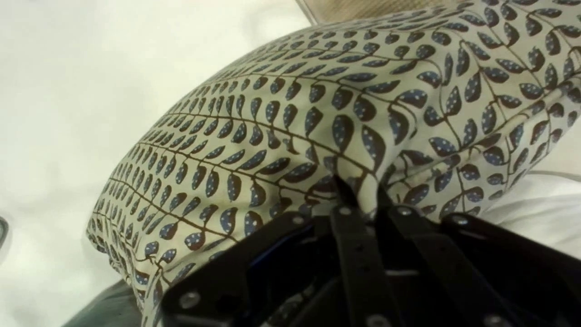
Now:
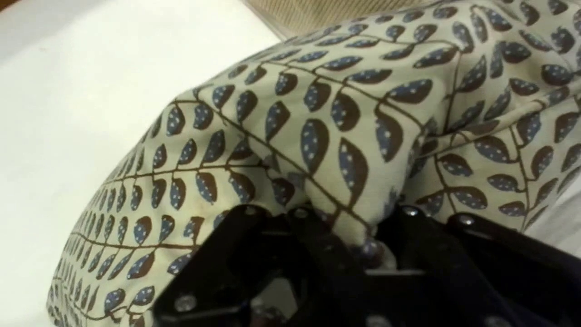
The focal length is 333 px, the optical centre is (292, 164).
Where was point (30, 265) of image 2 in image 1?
[68, 173]
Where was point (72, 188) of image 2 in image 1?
[103, 117]
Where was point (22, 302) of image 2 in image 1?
[62, 199]
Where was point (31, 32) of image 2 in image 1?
out of view
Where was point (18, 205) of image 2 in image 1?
[60, 124]
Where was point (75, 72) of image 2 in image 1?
[110, 12]
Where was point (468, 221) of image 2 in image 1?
on the gripper
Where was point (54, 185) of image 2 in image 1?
[89, 113]
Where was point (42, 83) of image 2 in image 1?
[81, 19]
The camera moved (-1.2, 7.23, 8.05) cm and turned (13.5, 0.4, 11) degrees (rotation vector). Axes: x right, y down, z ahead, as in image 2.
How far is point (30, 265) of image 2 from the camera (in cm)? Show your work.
In image 1: (68, 173)
Lens distortion: small
With the camera's turn undone = (68, 173) rotated by (-13.5, -0.4, -11) degrees = (67, 299)
Parallax in x = 67 − 30 = 37 px
Pixels from centre = 67 − 292 = -225 px
Depth = (focal length × move right − pixels from centre × move ahead) / parallax = (333 × (-1.2) − (-225) × 8.05) / 37 = (-399.6 − (-1811.25)) / 37 = 1411.65 / 37 = 38.2 cm
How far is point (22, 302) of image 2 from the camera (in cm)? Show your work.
In image 1: (62, 199)
Lens distortion: small
With the camera's turn undone = (62, 199) rotated by (-13.5, -0.4, -11) degrees = (61, 330)
Parallax in x = 61 − 22 = 39 px
Pixels from centre = 61 − 292 = -231 px
Depth = (focal length × move right − pixels from centre × move ahead) / parallax = (333 × (-1.2) − (-231) × 8.05) / 39 = (-399.6 − (-1859.55)) / 39 = 1459.95 / 39 = 37.4 cm
